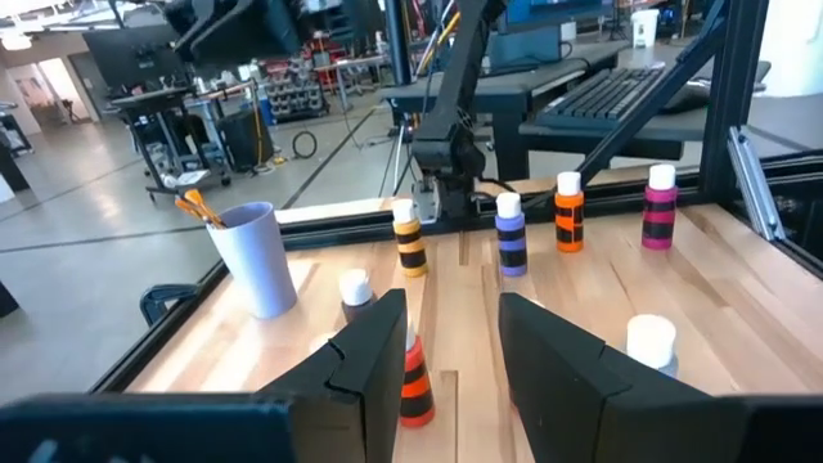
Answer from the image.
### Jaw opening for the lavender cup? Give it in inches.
2.6

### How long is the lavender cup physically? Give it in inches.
5.6

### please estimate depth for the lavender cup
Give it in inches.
18.9

